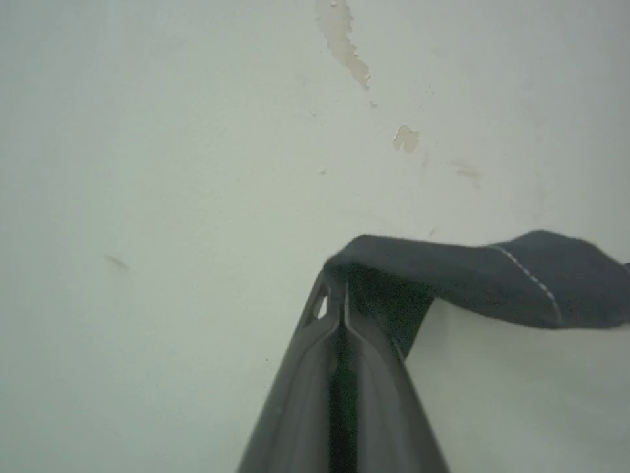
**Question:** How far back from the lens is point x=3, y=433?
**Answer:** 0.162 meters

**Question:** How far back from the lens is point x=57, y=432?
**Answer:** 0.160 meters

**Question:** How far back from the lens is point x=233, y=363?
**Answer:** 0.164 meters

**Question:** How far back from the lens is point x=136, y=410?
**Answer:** 0.166 meters

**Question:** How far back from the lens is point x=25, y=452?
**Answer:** 0.164 meters

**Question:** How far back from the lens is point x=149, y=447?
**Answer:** 0.172 meters

